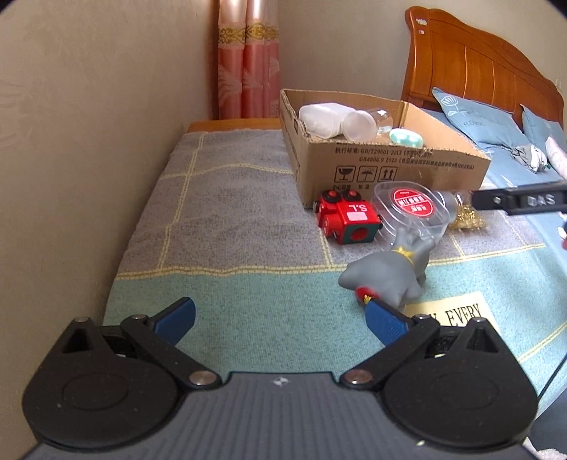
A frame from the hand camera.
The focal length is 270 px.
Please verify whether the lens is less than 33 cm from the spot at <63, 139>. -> Yes.
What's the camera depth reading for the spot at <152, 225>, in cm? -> 24.7
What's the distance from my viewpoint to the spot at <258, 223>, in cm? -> 25.0
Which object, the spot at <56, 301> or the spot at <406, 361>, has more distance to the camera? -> spot at <56, 301>
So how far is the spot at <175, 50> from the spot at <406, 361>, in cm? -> 49.8
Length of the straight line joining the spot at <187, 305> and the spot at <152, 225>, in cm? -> 15.6
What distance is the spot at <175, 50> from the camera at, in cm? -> 33.9
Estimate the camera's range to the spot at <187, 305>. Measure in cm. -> 12.3
